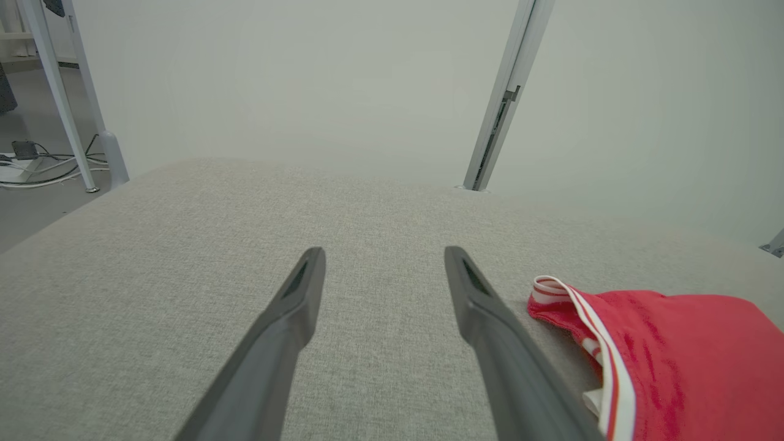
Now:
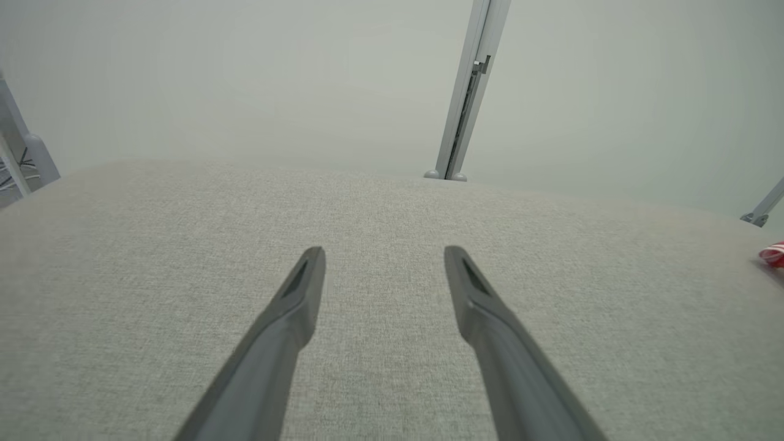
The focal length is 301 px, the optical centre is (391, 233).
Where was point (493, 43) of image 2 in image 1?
[523, 75]
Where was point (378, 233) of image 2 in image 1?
[429, 225]
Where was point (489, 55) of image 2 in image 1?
[518, 85]
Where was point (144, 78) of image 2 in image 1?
[215, 90]
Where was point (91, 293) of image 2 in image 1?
[221, 249]
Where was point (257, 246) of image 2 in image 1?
[337, 227]
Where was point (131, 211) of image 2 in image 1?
[233, 195]
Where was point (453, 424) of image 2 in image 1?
hidden
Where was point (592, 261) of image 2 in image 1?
[606, 260]
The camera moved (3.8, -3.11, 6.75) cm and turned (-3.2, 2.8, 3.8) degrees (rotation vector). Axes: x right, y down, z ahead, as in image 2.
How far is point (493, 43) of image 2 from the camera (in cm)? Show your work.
Match in image 1: (523, 75)
Lens distortion: small
Without the rotation = (523, 75) rotated by (3.2, -2.8, -3.8) degrees = (498, 48)
Disparity in x = 498 - 493 = 5 px, too small to triangulate
Depth by eye ≈ 62.1 cm
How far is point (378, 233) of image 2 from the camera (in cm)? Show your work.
Match in image 1: (429, 225)
Lens distortion: small
Without the rotation = (429, 225) rotated by (3.2, -2.8, -3.8) degrees = (413, 206)
Disparity in x = 413 - 378 = 35 px
Pixels from centre = 413 - 391 = 22 px
Depth = (focal length * move right - pixels from centre * move ahead) / disparity = (301 * 3.8 - 22 * 6.75) / 35 = (1143.8 - 148.5) / 35 = 995.3 / 35 = 28.4 cm
